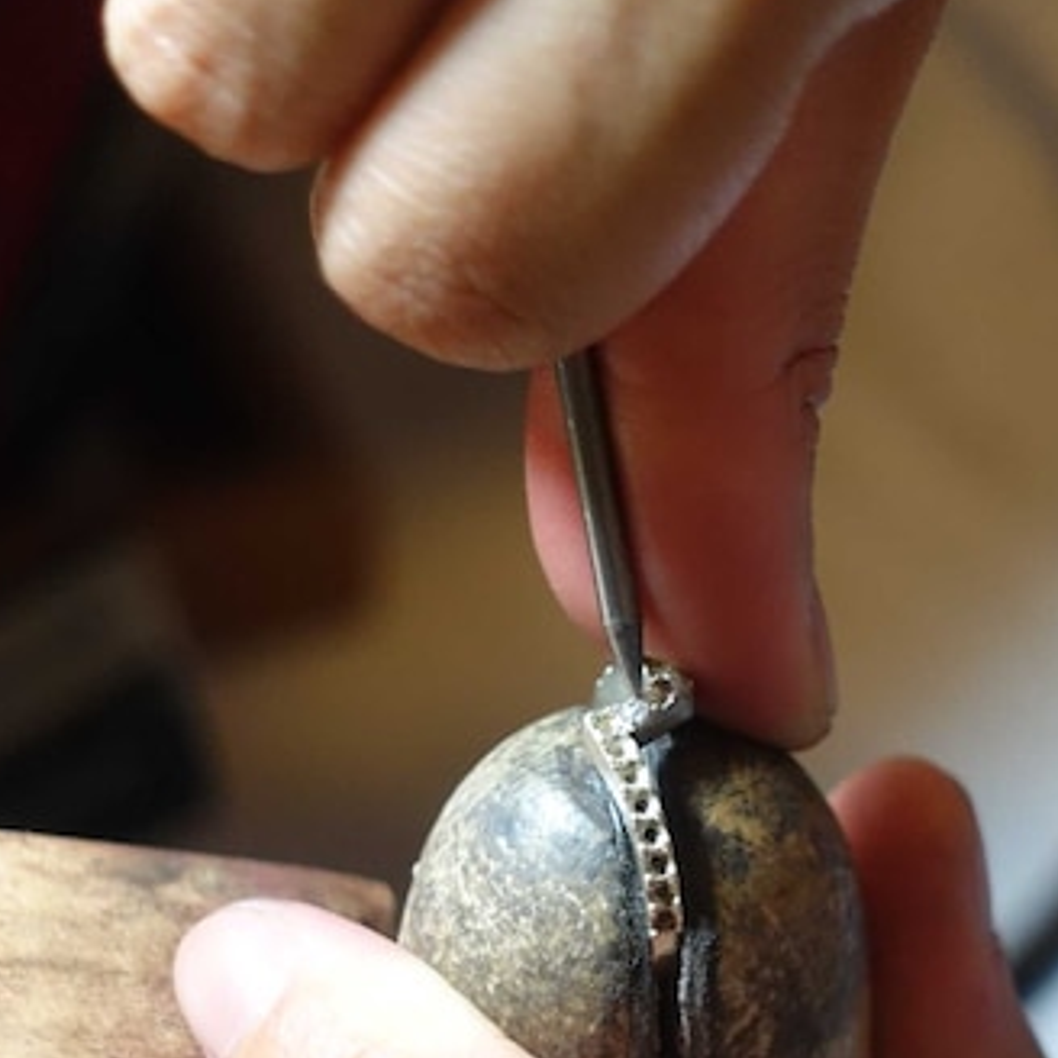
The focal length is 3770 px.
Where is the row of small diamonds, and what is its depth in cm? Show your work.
Pixel: (640, 817)
Edges: (614, 704), (672, 956)
Span in pixels = √((672 − 614)² + (956 − 704)²) = 259 px
Actual span ≈ 1.6 cm
Distance = focal length × actual span / span in pixels = 3770 × 1.6 / 259 = 23.3 cm
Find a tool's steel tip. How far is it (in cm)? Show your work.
Pixel: (604, 511)
Edges: (575, 353), (637, 695)
Span in pixels = √((637 − 575)² + (695 − 353)²) = 348 px
Actual span ≈ 2.2 cm
Distance = focal length × actual span / span in pixels = 3770 × 2.2 / 348 = 23.8 cm
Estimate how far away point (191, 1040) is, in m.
0.237
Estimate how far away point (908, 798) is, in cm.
26.8
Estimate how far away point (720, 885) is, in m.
0.235
